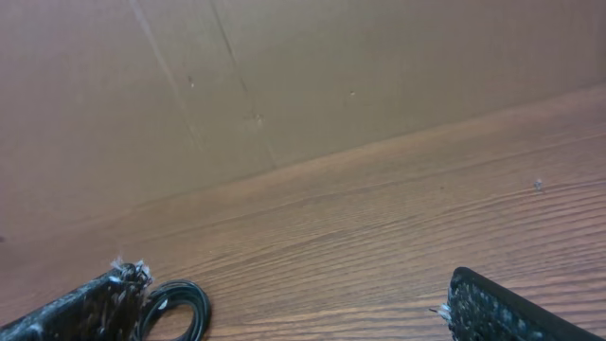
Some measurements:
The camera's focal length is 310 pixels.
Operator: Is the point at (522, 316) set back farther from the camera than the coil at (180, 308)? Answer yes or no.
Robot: No.
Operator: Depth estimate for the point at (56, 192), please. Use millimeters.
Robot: The camera is 752 mm from the point at (56, 192).
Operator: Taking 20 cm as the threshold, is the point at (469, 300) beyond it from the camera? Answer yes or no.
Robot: No.
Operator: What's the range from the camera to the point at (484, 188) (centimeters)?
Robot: Depth: 38.3 cm.
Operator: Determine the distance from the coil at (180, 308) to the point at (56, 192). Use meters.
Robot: It comes to 0.602 m.
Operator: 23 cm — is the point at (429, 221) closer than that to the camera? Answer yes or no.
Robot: No.
